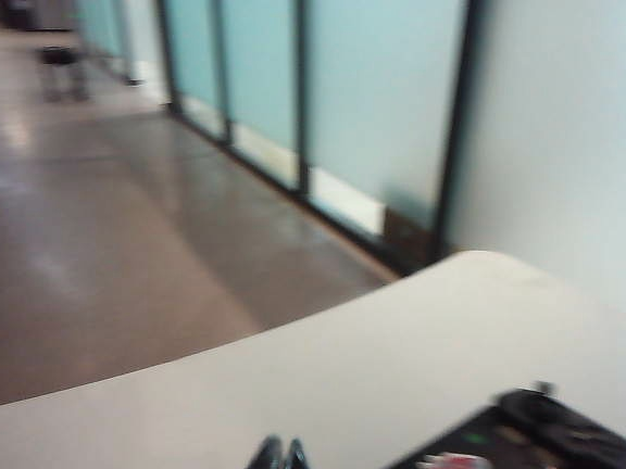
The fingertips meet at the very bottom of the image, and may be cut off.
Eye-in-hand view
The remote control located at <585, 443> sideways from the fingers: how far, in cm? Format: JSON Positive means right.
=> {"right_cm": 17.8}
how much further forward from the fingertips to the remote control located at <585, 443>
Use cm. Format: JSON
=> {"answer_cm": 17.0}
